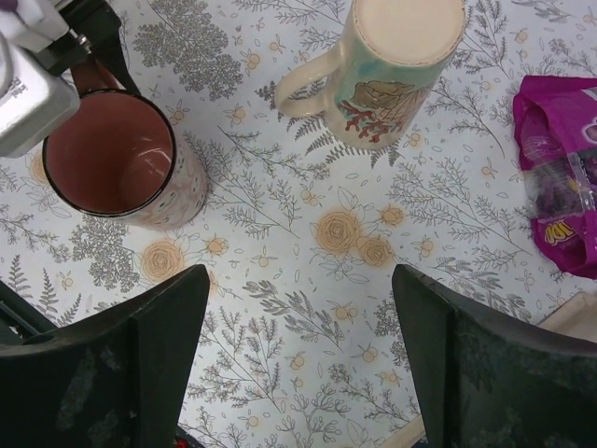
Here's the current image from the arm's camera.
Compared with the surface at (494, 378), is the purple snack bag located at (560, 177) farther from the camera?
Yes

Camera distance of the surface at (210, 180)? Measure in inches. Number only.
14.1

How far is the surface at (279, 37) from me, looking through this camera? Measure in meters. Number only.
0.374

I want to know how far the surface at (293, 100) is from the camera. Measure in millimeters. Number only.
341

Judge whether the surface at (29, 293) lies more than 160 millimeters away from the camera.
Yes

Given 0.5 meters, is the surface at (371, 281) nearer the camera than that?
Yes

